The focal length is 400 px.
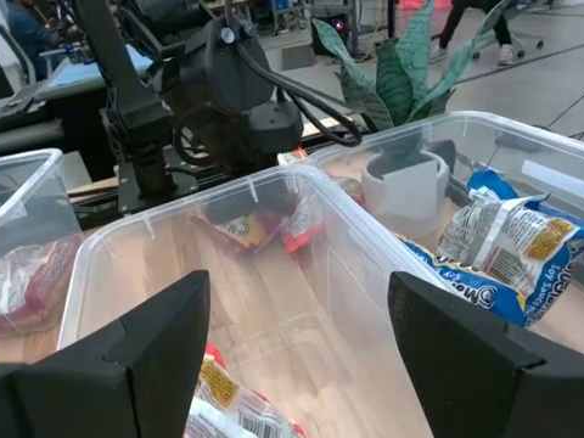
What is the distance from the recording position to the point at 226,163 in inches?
17.04

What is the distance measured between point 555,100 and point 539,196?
2.993 m

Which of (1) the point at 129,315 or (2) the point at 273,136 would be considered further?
(2) the point at 273,136

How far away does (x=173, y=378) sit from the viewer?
0.255ft

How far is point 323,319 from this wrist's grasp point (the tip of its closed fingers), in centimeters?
28.8

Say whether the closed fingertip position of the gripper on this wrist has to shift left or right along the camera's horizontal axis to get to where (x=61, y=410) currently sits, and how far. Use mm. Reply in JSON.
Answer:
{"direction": "left", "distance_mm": 28}

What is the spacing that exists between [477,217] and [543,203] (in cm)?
5.1

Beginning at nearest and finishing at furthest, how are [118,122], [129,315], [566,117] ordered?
[129,315]
[118,122]
[566,117]

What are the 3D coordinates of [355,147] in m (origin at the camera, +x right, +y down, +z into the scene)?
(0.057, -0.064, 0.362)

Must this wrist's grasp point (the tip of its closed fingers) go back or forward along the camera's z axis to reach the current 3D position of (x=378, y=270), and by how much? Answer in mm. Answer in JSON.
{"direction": "forward", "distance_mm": 135}

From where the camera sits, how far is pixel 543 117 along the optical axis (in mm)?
2561

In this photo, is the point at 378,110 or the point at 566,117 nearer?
the point at 378,110

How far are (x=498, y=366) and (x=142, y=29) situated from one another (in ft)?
1.257

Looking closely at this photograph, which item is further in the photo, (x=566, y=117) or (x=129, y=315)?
(x=566, y=117)

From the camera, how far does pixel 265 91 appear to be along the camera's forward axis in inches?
14.00

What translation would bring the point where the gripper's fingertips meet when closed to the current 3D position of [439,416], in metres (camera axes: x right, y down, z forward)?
(0.028, 0.023, -0.025)

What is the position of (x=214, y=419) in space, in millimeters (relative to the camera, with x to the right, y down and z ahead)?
(-38, 99, 192)

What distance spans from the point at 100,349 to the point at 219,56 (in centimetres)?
30.6

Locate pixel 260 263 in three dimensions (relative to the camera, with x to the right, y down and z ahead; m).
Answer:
(-0.029, 0.041, 0.366)

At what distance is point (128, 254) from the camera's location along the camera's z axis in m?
0.297

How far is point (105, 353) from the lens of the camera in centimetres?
6.0

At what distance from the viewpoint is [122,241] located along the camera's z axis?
29.1 centimetres

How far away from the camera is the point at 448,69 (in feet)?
1.252

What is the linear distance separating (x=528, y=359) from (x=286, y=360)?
0.308m

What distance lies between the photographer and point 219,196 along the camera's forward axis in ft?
1.027

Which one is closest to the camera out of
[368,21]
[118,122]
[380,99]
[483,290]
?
[483,290]

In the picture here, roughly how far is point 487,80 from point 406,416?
3.583 meters
